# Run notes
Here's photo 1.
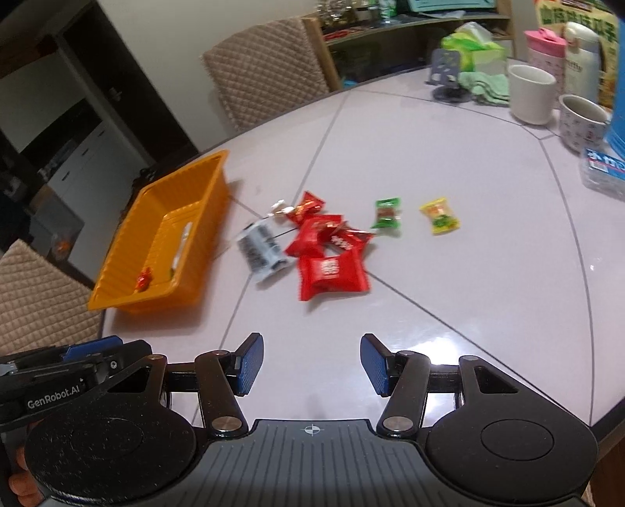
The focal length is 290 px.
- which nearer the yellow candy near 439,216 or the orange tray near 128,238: the yellow candy
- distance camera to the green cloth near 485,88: 380 millimeters
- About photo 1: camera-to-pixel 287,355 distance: 281 millimeters
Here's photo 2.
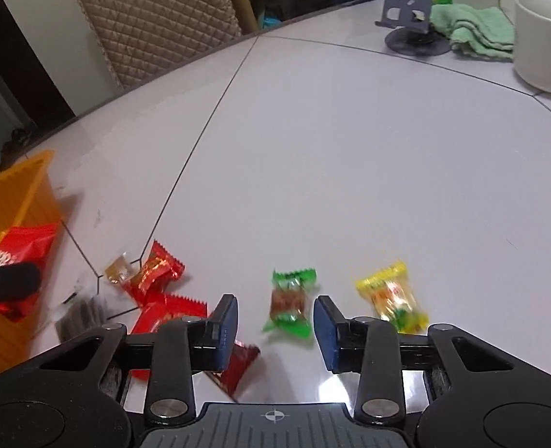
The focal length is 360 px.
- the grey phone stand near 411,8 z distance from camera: 332 millimeters
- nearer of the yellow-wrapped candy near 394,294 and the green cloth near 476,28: the yellow-wrapped candy
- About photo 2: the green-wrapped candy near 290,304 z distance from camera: 209 millimeters
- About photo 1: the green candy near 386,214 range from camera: 316 millimeters
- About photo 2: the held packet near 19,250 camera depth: 175 millimeters
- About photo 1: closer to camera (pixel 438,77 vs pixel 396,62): pixel 438,77
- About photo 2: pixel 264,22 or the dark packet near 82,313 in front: the dark packet near 82,313
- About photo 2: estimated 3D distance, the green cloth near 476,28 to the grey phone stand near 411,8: 79 millimeters
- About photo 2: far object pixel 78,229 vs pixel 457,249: pixel 78,229
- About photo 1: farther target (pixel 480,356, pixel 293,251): pixel 293,251
